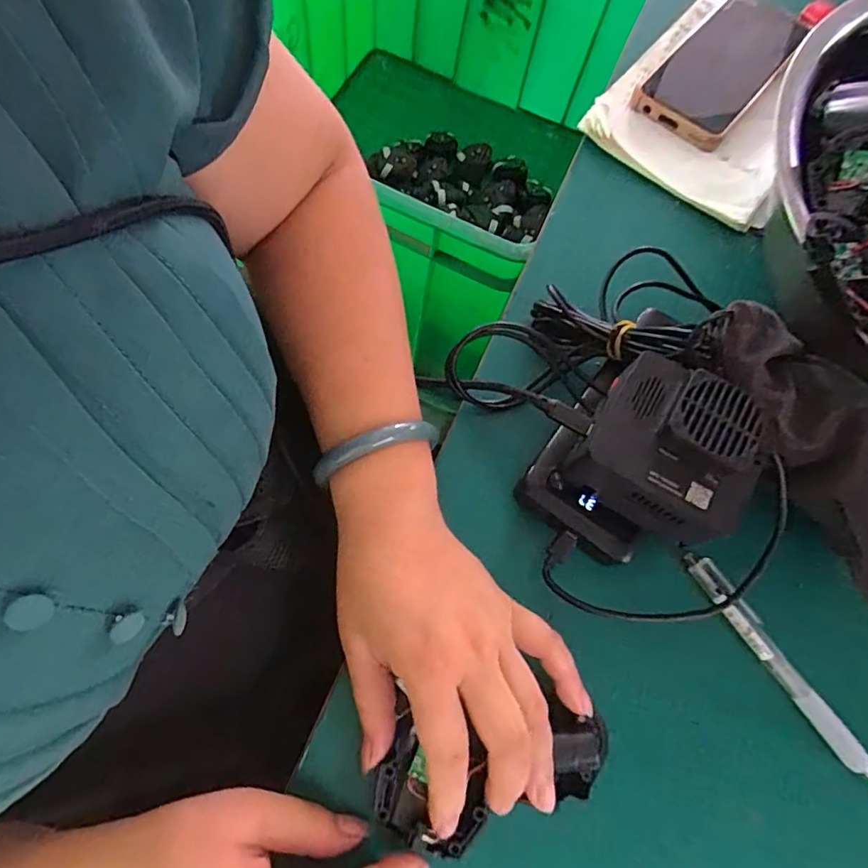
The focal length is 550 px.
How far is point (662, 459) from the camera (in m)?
0.258
